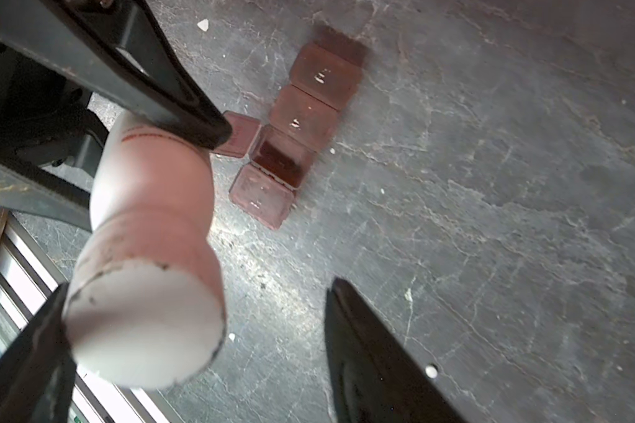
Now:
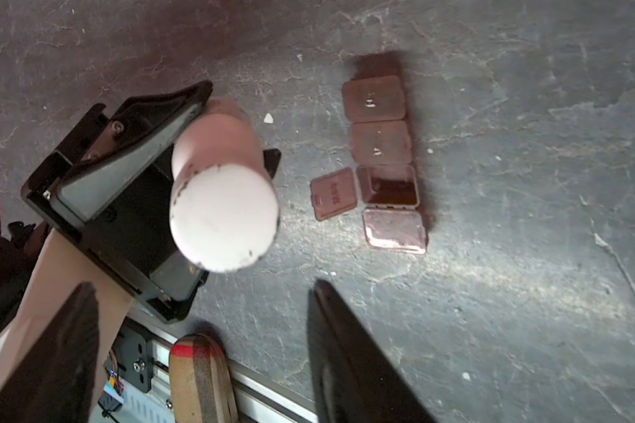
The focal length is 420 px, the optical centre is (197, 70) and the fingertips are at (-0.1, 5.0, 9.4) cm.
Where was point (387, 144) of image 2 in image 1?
[308, 122]
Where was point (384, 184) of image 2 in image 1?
[271, 153]
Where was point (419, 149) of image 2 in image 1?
[326, 144]
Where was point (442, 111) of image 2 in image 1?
[367, 125]
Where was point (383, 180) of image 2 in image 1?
[274, 149]
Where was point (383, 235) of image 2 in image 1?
[248, 196]
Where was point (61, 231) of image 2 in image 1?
out of view
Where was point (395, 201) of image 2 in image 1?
[278, 174]
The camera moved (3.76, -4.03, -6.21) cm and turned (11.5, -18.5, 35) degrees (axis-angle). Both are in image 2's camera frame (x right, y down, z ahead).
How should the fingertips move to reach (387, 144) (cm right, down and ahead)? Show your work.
In image 1: (308, 122)
Lens distortion: small
Without the rotation = (308, 122) rotated by (-11.5, 18.5, -35) degrees = (511, 86)
Shift in x = 511 - 387 = 124 px
Pixels from centre = 511 - 197 = 314 px
Depth = (focal length * move right - pixels from centre * move ahead) / shift = (420 * 3.76 - 314 * (-6.21)) / 124 = (1579.2 - (-1949.94)) / 124 = 3529.14 / 124 = 28.5 cm
Right of the camera ≈ 12.9 cm
Down from the camera ≈ 4.7 cm
Offset = (right, down, depth) - fingertips = (12.9, 4.7, 28.5) - (-0.1, 5.0, 9.4) = (13.0, -0.3, 19.1) cm
Between the fingers? no
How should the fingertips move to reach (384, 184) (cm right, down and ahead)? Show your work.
In image 1: (271, 153)
Lens distortion: small
Without the rotation = (271, 153) rotated by (-11.5, 18.5, -35) degrees = (497, 142)
Shift in x = 497 - 384 = 113 px
Pixels from centre = 497 - 197 = 300 px
Depth = (focal length * move right - pixels from centre * move ahead) / shift = (420 * 3.76 - 300 * (-6.21)) / 113 = (1579.2 - (-1863)) / 113 = 3442.2 / 113 = 30.5 cm
Right of the camera ≈ 13.6 cm
Down from the camera ≈ 7.7 cm
Offset = (right, down, depth) - fingertips = (13.6, 7.7, 30.5) - (-0.1, 5.0, 9.4) = (13.7, 2.7, 21.1) cm
Between the fingers? no
